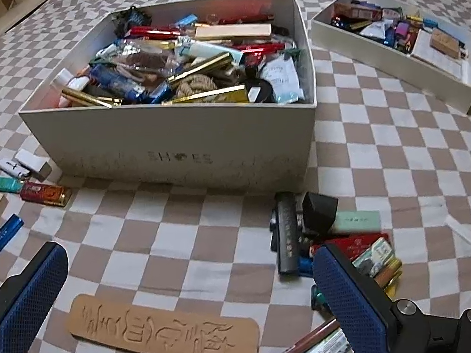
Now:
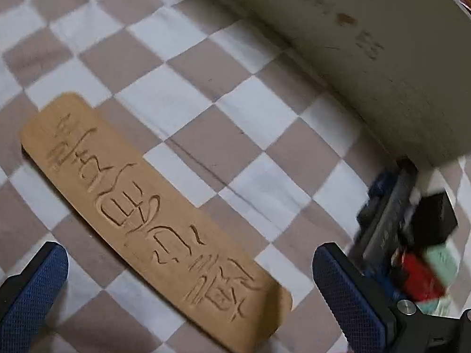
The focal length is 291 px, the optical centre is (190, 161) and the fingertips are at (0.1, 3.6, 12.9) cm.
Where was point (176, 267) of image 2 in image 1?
[179, 343]
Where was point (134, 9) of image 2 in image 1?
[78, 229]
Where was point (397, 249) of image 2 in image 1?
[310, 245]
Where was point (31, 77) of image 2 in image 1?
[52, 299]
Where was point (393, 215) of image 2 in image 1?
[286, 233]
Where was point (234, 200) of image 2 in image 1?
[190, 294]
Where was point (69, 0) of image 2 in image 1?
[40, 243]
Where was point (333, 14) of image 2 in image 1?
[173, 157]
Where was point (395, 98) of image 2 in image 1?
[239, 169]
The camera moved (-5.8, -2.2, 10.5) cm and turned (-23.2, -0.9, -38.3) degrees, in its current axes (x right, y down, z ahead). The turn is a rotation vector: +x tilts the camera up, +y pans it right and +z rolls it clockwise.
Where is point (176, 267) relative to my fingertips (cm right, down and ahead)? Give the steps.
Same point in image 1: (179, 343)
Lens distortion: too large to triangulate
Depth ≈ 13.0 cm
Right of the camera ≈ -0.7 cm
Down from the camera ≈ 5.0 cm
Offset = (right, down, depth) - fingertips = (-0.7, 5.0, 13.0) - (0.1, 3.6, 12.9) = (-0.8, 1.4, 0.1) cm
Is that point where the fingertips would close? maybe
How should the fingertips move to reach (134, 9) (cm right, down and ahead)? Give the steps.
Same point in image 1: (78, 229)
Lens distortion: too large to triangulate
Depth ≈ 17.8 cm
Right of the camera ≈ -3.9 cm
Down from the camera ≈ -10.5 cm
Offset = (right, down, depth) - fingertips = (-3.9, -10.5, 17.8) - (0.1, 3.6, 12.9) = (-4.0, -14.1, 4.9) cm
Is that point where the fingertips would close? no
